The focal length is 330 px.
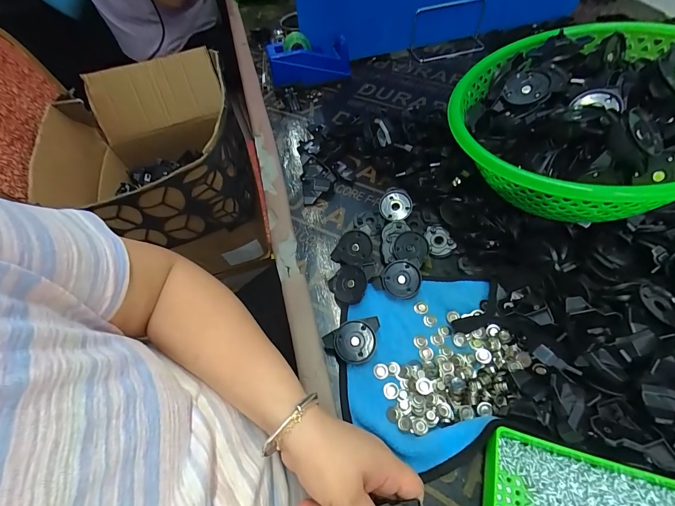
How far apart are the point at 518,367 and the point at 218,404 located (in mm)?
283

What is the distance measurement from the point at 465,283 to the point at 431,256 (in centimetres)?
5.3

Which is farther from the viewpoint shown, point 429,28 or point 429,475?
point 429,28

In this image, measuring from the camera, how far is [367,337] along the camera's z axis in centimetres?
34.4

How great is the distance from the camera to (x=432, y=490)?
28.6 cm

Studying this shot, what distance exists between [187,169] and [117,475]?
418 millimetres

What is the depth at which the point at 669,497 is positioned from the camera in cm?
25.3

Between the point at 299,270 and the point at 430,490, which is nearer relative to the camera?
the point at 430,490

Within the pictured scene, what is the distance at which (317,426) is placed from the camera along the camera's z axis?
25.3 cm

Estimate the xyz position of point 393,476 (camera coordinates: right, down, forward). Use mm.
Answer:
(42, 169, 249)

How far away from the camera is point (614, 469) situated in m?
0.27

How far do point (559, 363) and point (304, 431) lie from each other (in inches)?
8.96

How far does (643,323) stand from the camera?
0.937ft

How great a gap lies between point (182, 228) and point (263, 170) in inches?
7.68

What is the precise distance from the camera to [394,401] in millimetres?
322

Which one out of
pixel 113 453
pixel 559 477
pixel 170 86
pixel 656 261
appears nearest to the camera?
pixel 113 453

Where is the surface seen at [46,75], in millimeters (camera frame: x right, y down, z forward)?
(-615, -376, 698)

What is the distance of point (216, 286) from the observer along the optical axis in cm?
33.2

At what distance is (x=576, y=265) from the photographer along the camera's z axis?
13.50 inches

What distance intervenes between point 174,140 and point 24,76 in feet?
0.90

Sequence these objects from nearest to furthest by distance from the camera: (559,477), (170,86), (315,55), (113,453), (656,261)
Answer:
(113,453)
(559,477)
(656,261)
(315,55)
(170,86)

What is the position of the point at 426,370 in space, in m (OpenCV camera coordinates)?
(0.090, 0.119, 0.335)

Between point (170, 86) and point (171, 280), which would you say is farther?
point (170, 86)
